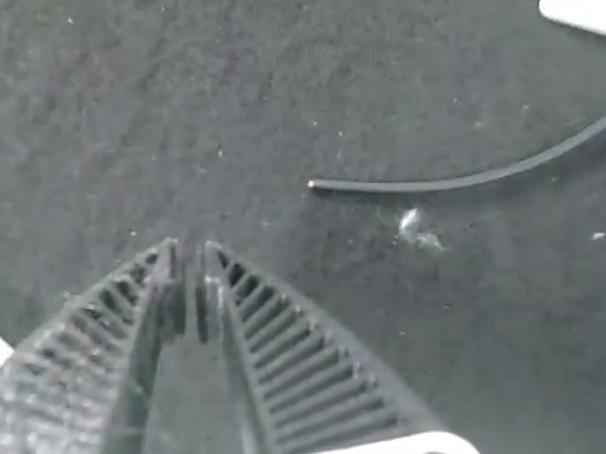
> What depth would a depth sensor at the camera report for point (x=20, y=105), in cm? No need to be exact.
17 cm.
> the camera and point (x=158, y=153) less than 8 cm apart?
no
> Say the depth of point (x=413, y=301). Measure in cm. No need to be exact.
I'd estimate 17 cm.
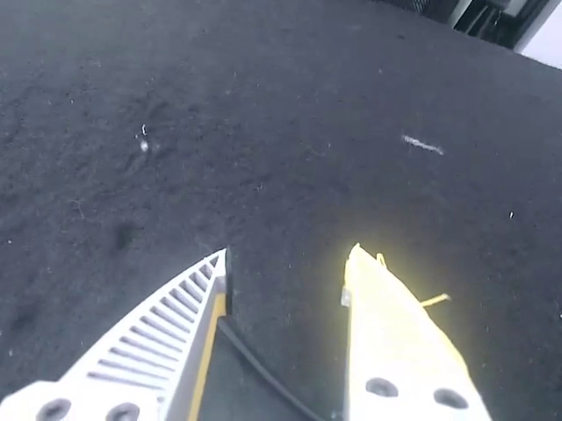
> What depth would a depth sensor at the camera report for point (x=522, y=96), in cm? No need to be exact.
35 cm.
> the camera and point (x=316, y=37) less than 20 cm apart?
no
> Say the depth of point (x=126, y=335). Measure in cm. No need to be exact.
I'd estimate 9 cm.
